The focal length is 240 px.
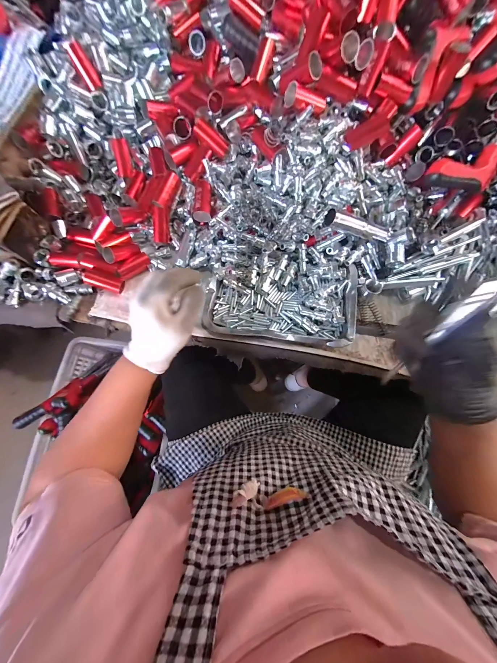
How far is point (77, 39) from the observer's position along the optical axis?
433 millimetres

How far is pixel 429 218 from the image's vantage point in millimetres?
455

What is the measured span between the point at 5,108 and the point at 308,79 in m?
0.61

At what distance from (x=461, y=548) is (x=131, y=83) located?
828 millimetres

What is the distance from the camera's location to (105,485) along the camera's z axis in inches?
10.53

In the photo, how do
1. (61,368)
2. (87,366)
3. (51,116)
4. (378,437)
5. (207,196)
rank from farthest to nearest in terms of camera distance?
(87,366) → (61,368) → (378,437) → (51,116) → (207,196)

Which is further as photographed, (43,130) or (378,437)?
(378,437)

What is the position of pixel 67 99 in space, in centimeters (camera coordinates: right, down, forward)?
(-35.6, -45.5, 47.5)

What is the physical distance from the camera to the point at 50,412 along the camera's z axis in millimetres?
681

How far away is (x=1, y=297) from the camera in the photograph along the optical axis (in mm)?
454

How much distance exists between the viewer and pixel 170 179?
0.44 meters

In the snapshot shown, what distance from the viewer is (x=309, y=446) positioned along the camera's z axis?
1.210 ft

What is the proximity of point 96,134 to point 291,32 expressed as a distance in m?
0.41

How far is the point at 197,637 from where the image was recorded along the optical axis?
0.13 meters

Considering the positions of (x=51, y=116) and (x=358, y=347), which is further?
(x=51, y=116)

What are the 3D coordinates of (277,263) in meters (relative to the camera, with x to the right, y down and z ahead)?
(0.054, -0.127, 0.454)

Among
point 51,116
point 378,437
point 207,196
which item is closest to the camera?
point 207,196

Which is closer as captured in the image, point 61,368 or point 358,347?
point 358,347

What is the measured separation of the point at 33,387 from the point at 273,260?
3.886ft

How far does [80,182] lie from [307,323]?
54.2 centimetres

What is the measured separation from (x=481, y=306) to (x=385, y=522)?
20.6 centimetres

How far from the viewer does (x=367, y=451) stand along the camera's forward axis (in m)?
0.49

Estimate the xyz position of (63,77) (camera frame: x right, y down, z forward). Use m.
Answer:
(-0.352, -0.484, 0.461)
